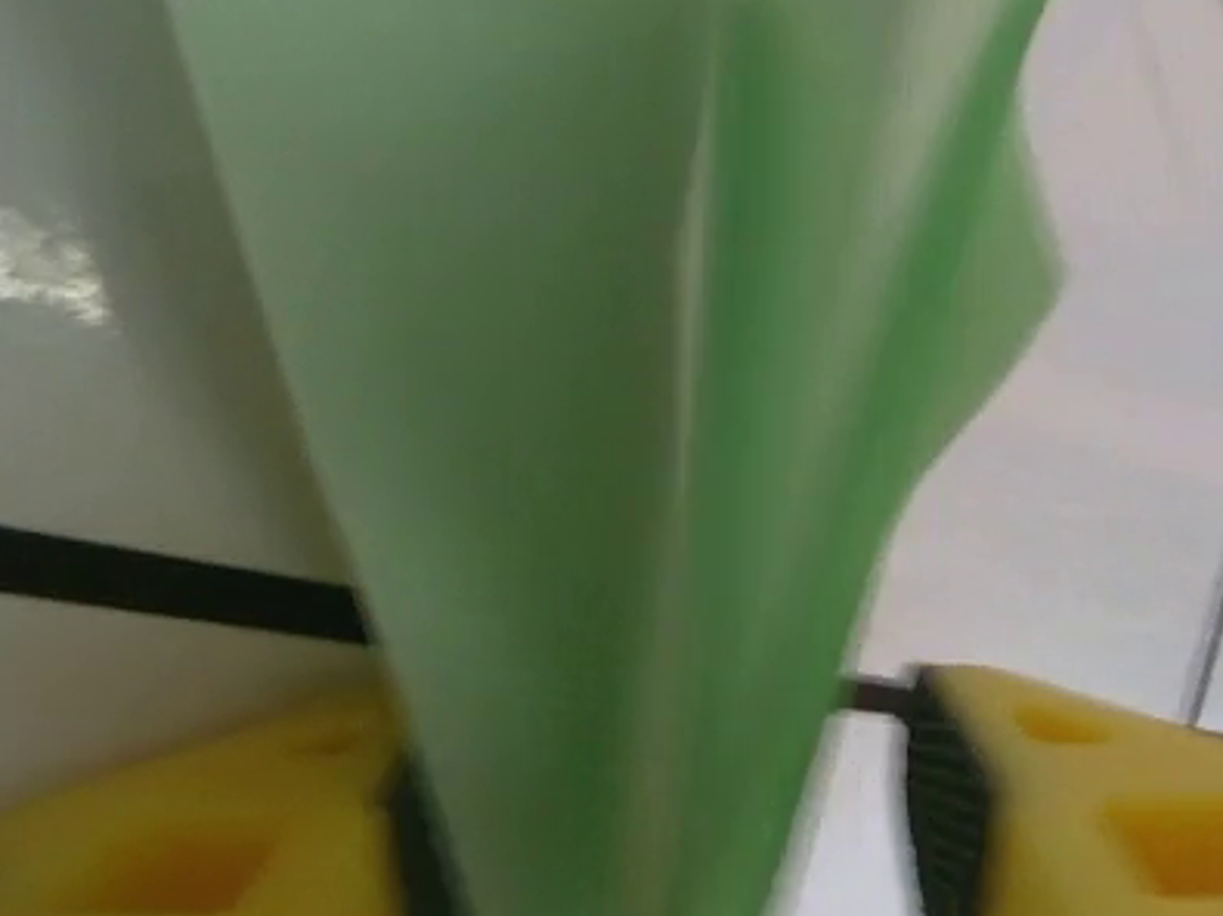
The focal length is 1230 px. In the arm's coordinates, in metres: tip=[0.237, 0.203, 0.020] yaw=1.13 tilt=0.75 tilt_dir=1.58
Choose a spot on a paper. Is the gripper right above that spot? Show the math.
Paper: at (602, 150)
Where the gripper would land: (685, 736)
Offset right in the image ≈ -0.002 m
Offset up in the image ≈ 0.044 m
Image right, in the arm's axes = (cos(yaw), sin(yaw)) = (cos(1.13), sin(1.13)) = (0.427, 0.904)
Image up, in the arm's axes = (-sin(yaw), cos(yaw)) = (-0.904, 0.427)
Move = offset right × image right + offset up × image up = -0.002 × (0.427, 0.904) + 0.044 × (-0.904, 0.427) = (-0.041, 0.017) m
Target = tip + move = (0.237, 0.203) + (-0.041, 0.017) = (0.196, 0.220) m
Distance to move = √((-0.041)² + 0.017²) = 0.044 m
Lined up (within 0.02 m)? 0.044 ≥ 0.02, so no
